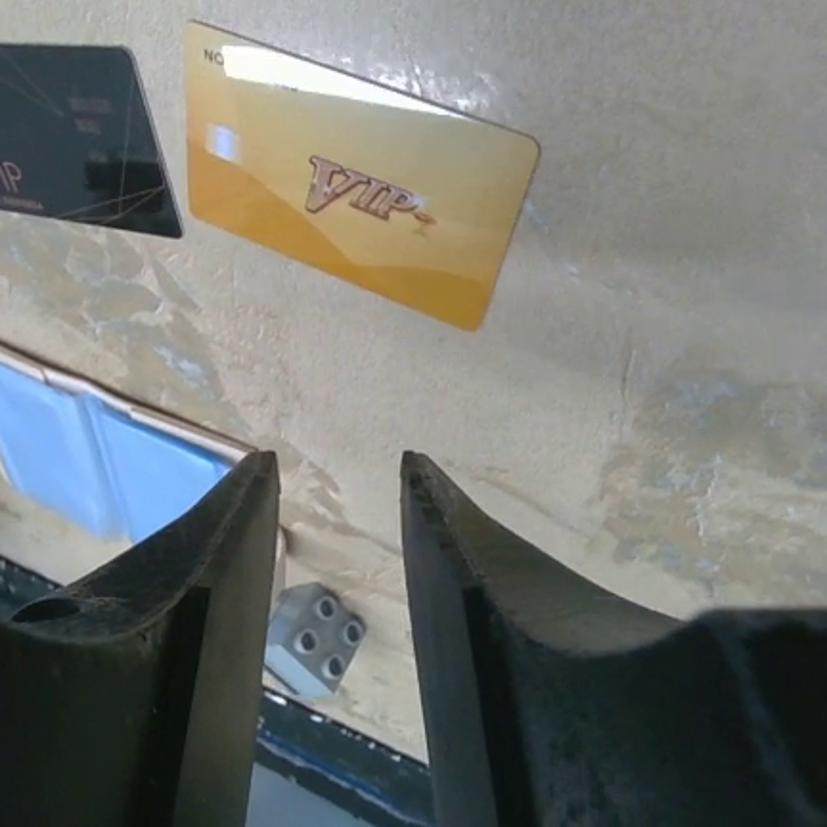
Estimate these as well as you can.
> After rotating the frame by 180°, which direction from the gold card at (389, 190), left or right, would you look to find the black card at (48, 127)?
Right
> After swapping the gold card at (389, 190) with the black card at (48, 127), is the gold card at (389, 190) on the left or right side of the black card at (48, 127), as seen by the camera?
Left
